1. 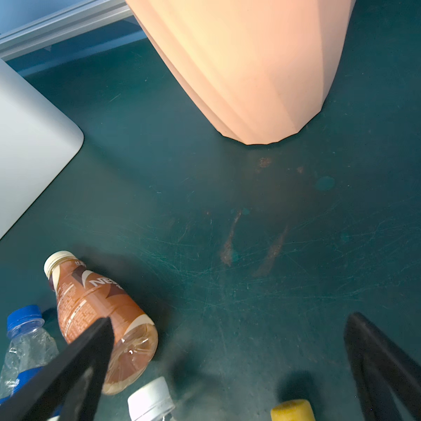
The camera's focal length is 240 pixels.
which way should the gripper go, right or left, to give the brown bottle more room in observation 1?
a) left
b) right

b) right

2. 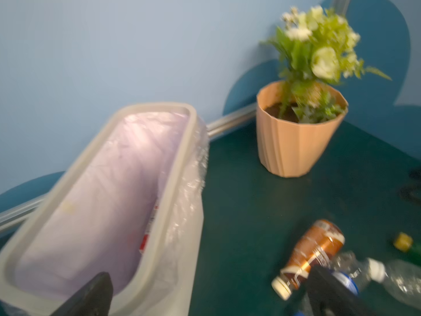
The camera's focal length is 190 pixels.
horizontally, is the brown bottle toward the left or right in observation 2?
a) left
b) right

b) right

